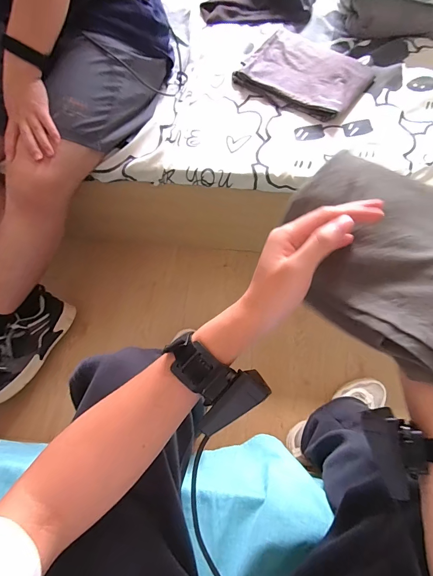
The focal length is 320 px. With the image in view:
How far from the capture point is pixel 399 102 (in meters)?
0.706

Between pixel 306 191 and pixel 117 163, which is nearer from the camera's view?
pixel 306 191

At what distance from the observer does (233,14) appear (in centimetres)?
85.1

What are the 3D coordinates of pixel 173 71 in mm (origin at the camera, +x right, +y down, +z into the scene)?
(-105, -541, 786)

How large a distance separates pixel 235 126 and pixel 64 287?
0.619 meters

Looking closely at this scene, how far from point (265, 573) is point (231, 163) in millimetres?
682

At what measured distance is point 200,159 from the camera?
0.687 metres

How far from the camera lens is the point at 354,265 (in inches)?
12.99

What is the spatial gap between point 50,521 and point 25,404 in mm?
656

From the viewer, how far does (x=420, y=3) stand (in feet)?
2.422

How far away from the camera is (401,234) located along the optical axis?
31.6 centimetres

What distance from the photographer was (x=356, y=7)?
2.508 feet

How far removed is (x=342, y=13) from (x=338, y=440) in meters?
1.062

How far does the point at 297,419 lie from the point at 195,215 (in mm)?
624

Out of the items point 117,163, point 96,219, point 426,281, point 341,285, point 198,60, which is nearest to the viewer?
point 426,281

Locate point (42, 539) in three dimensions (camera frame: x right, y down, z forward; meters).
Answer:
(-0.130, 0.188, 0.258)

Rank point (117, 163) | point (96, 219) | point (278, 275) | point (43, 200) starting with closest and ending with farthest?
1. point (278, 275)
2. point (43, 200)
3. point (117, 163)
4. point (96, 219)

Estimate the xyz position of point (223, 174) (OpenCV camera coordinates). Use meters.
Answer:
(0.017, -0.245, 0.679)

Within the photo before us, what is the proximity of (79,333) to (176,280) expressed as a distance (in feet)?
0.983

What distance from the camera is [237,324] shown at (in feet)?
0.943

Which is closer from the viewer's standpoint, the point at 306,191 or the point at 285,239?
the point at 285,239

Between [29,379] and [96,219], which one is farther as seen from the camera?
[96,219]

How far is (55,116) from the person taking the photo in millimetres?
604
